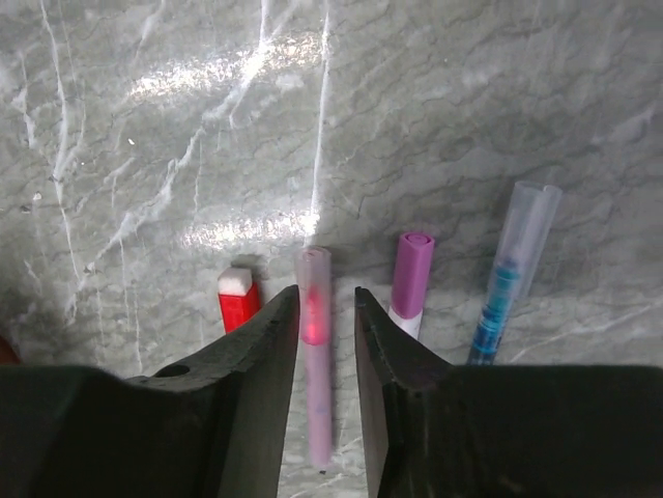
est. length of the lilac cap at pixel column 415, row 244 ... 3 cm.
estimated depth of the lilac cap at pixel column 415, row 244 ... 14 cm.
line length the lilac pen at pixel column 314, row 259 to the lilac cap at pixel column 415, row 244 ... 4 cm.
